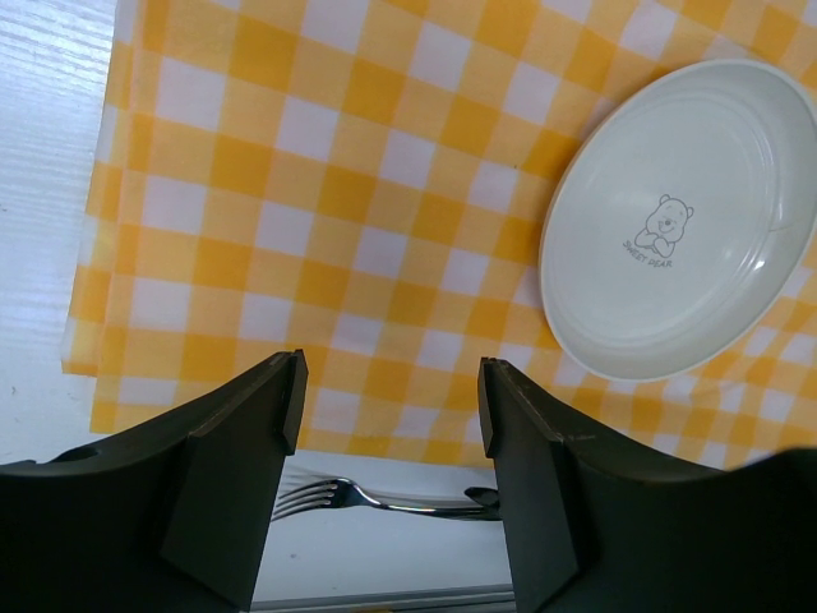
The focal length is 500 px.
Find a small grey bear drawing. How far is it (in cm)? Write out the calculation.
Pixel: (665, 226)
Opposite edges: (651, 249), (679, 201)
Span in the image = √((679 − 651)² + (249 − 201)²) = 56 px
Actual span ≈ 3.4 cm
Distance from the camera = focal length × actual span ÷ span in the image = 500 × 3.4 ÷ 56 = 30.4 cm
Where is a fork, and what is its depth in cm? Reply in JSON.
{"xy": [338, 492], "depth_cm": 34.1}
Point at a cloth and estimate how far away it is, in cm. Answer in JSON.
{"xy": [324, 179], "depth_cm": 25.0}
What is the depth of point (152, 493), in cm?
6.9
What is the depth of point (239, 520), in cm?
10.3
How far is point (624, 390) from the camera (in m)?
0.367
